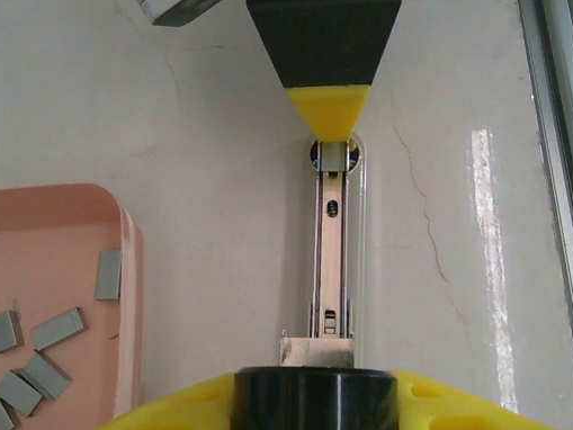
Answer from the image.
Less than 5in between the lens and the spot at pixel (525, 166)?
no
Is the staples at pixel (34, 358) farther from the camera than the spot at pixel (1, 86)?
no
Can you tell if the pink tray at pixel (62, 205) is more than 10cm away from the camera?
yes
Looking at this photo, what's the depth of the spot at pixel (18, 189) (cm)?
That's 21.9cm.
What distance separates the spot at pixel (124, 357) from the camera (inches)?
8.5in or so.
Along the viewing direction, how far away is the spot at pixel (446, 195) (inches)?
Somewhere near 9.7in.
